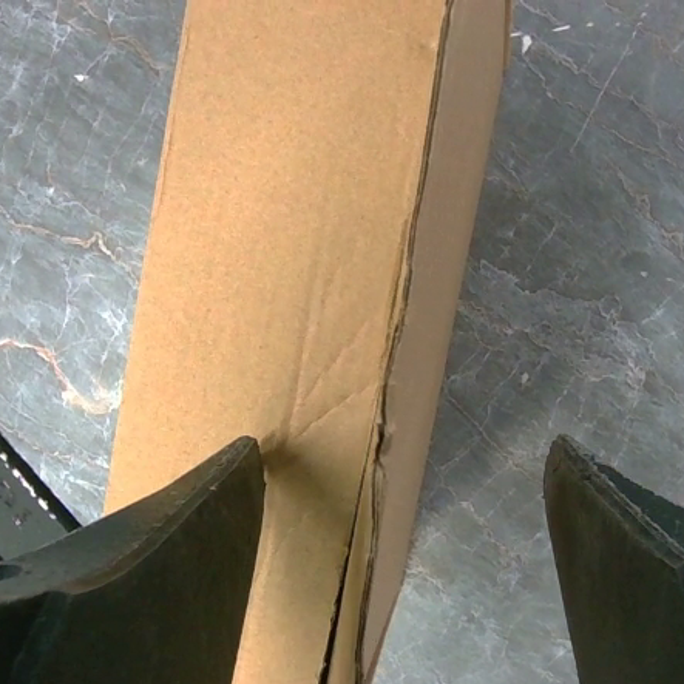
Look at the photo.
The cardboard near <334, 104> right of the gripper?
Options: No | Yes
-> No
Determine the axial distance between the fingertips and the cardboard near <334, 104>.
Options: 0.04 meters | 0.01 meters | 0.02 meters | 0.05 meters
-> 0.05 meters
